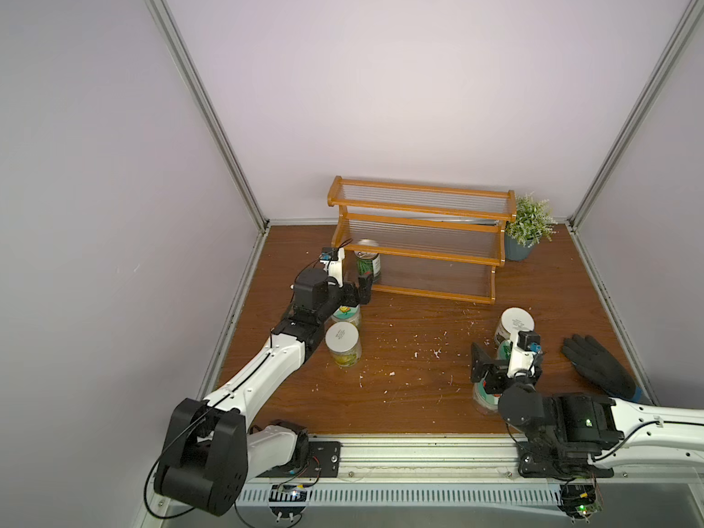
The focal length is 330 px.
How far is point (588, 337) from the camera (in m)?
0.93
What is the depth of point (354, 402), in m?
0.84
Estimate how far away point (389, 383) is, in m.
0.86
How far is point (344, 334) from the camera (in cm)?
84.9
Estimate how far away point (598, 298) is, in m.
1.07
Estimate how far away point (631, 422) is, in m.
0.49
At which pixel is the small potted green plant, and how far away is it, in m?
(534, 224), 0.981 m
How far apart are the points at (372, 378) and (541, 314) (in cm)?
52.8
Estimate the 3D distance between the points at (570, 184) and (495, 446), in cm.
86.1
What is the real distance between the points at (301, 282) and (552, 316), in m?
0.75
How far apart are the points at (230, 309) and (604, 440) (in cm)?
103.5
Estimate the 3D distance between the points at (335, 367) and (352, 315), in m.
0.15
